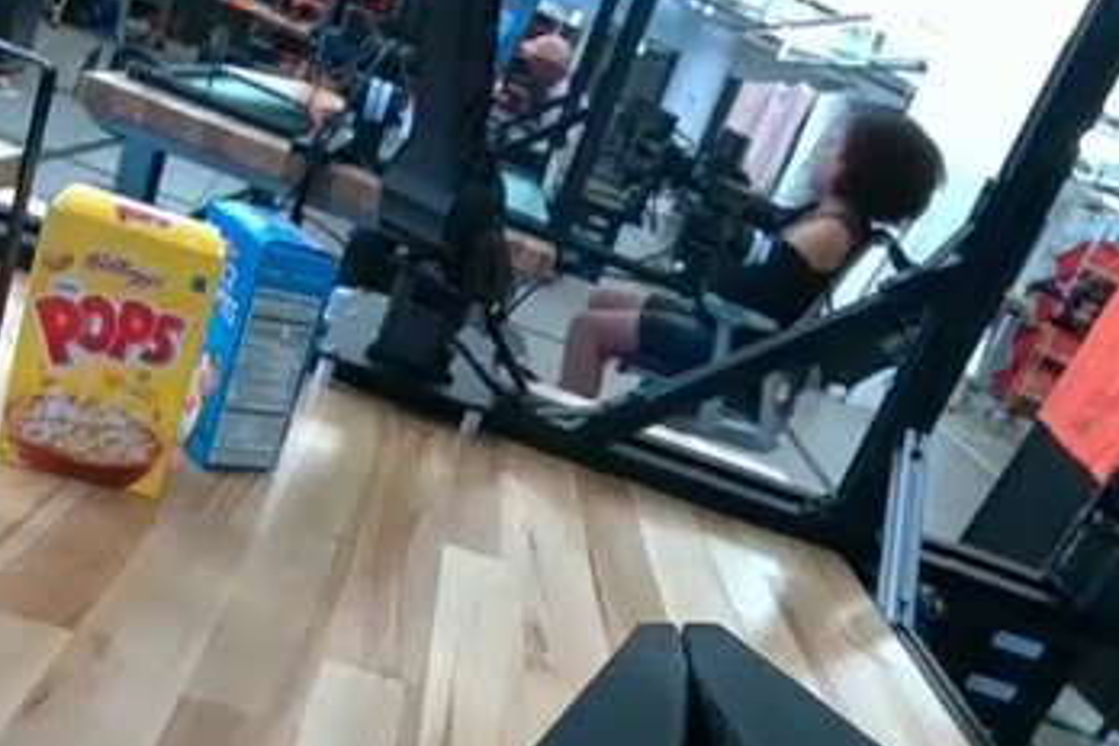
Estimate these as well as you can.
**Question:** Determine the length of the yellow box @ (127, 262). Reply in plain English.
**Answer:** Somewhere around 12.7 centimeters.

